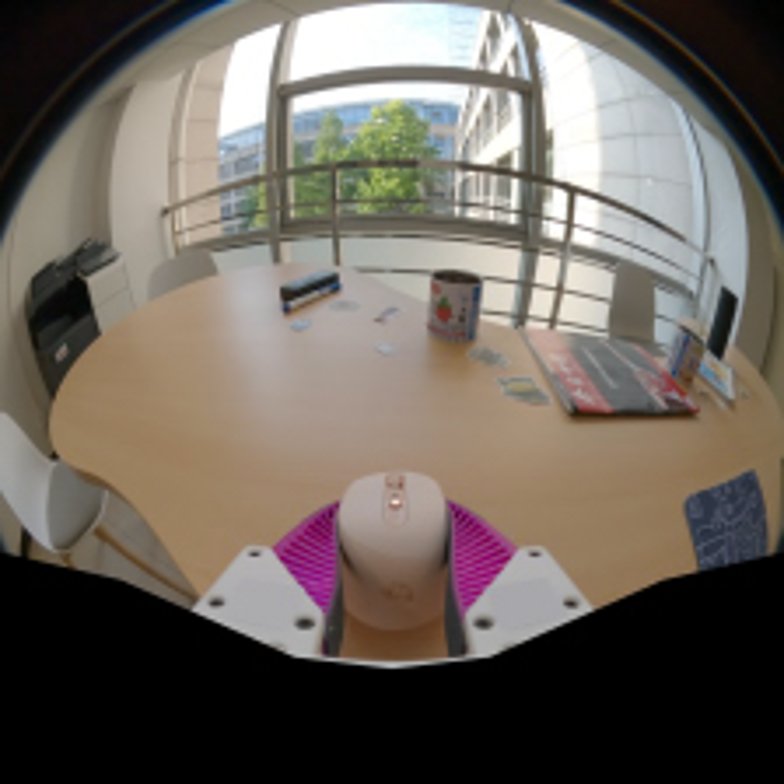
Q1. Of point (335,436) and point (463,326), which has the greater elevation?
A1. Point (463,326)

